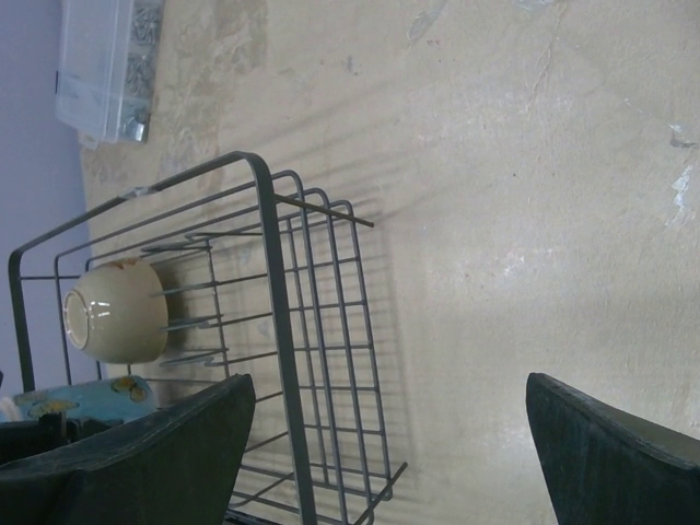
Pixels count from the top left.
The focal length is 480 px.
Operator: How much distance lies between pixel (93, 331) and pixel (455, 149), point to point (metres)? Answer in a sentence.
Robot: From pixel (93, 331) to pixel (455, 149) it is 0.377 metres.
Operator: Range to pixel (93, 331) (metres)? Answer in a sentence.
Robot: Pixel (93, 331) has a depth from the camera of 0.467 metres.
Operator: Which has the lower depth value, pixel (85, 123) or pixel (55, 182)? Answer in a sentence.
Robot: Looking at pixel (85, 123) and pixel (55, 182), what sits nearer the lens is pixel (85, 123).
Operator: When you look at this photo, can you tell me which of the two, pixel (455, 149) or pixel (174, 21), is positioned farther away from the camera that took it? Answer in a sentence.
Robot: Seen from the camera, of pixel (455, 149) and pixel (174, 21) the further one is pixel (174, 21).
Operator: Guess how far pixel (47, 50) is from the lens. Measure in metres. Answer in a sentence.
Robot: In this image, the depth of pixel (47, 50) is roughly 0.676 metres.
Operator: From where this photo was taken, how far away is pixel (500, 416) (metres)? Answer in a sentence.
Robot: The depth of pixel (500, 416) is 0.288 metres.
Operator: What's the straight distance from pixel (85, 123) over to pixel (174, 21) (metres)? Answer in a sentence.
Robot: The vector from pixel (85, 123) to pixel (174, 21) has a length of 0.156 metres.
